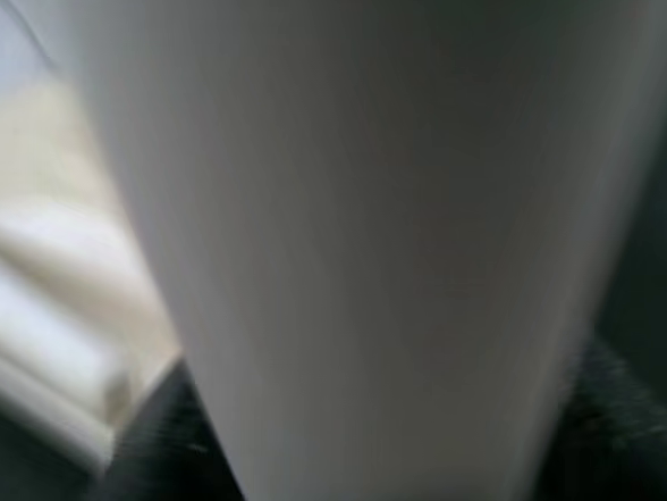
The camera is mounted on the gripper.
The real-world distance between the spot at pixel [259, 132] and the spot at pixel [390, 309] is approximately 2.2 centimetres.
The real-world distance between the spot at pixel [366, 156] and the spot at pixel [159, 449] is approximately 4.6 centimetres.
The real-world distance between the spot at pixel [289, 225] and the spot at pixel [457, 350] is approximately 2.3 centimetres.
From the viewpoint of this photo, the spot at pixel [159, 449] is 5.9 centimetres away.
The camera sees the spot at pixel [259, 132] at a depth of 4.2 centimetres.
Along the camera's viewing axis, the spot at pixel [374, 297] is 4.8 centimetres out.
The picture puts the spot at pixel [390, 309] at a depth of 4.8 centimetres.
